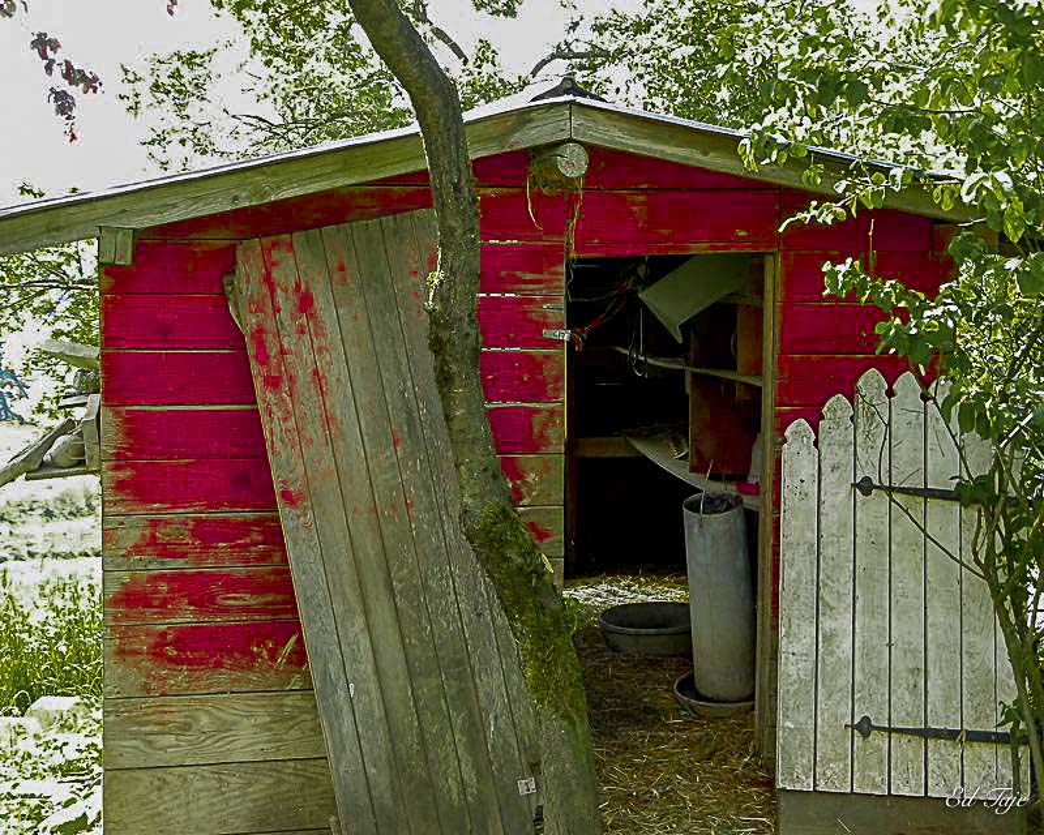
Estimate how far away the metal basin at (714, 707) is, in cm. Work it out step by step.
Edge pixels: (676, 679), (748, 712)
Actual size ≈ 39.4 cm
Apparent size = √((748 − 676)² + (712 − 679)²) = 79 px
Focal length ≈ 1210 px
Depth = focal length × actual size ÷ apparent size = 1210 × 39.4 ÷ 79 = 603.5 cm
